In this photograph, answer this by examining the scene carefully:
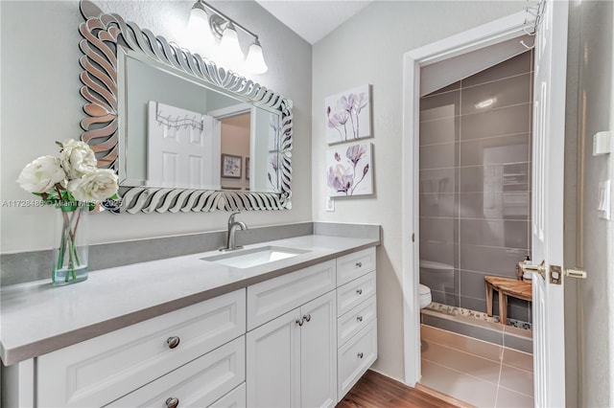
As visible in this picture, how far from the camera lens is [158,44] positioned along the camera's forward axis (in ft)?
4.33

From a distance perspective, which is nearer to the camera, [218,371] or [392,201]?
[218,371]

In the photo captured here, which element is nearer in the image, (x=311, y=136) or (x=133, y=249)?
(x=133, y=249)

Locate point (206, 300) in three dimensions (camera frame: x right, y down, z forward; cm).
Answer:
(-31, 30, 88)

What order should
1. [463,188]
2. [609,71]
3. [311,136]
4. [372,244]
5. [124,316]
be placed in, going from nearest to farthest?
[124,316], [609,71], [372,244], [311,136], [463,188]

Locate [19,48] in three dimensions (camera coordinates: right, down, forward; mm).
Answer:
(-970, -526, 964)

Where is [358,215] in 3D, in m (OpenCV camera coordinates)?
(0.36, 0.08, 2.02)

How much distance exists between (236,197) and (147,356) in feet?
3.41

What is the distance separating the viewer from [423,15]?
1.75 metres

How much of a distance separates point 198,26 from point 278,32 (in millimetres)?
755

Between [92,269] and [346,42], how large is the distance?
2.07 m

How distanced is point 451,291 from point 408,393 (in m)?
1.43

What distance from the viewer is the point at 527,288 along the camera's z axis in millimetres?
2359

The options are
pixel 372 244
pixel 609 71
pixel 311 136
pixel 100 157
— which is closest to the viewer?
pixel 609 71

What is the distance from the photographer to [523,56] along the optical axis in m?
2.47

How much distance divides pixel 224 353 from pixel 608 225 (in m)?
1.26

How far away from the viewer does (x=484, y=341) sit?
2303 millimetres

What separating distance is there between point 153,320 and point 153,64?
1136mm

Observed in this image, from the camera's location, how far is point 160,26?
4.40ft

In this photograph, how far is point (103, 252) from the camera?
44.1 inches

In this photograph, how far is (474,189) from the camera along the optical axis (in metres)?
2.72

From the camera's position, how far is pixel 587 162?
3.53 feet

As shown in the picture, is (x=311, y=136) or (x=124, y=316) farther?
(x=311, y=136)
